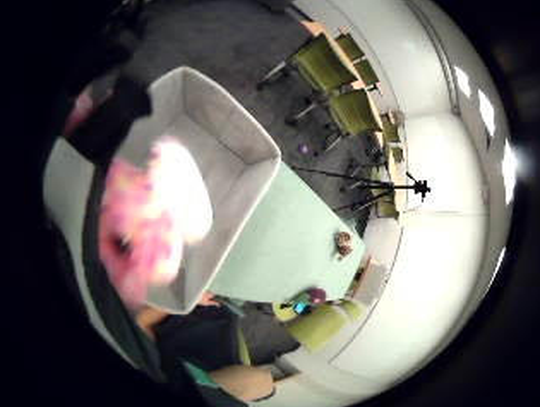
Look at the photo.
Range to pixel (x=345, y=153)? Tell me briefly.
Answer:
Pixel (x=345, y=153) sits about 1.52m away.
What's the distance from my viewpoint to pixel (x=309, y=148)? Tell me briefly.
Answer:
Approximately 1.29m.
Pixel (x=326, y=151) closer than pixel (x=285, y=225)?
Answer:
no
i need the depth for pixel (x=323, y=255)
Tell me briefly.
Answer:
It's about 0.47m away.
What depth does the camera see pixel (x=342, y=270) at? Tell me briefly.
Answer:
Estimated at 0.53m.
How far is pixel (x=324, y=182) from me, looking through this camera? Tell me briefly.
Answer:
The camera is 1.39m from pixel (x=324, y=182).
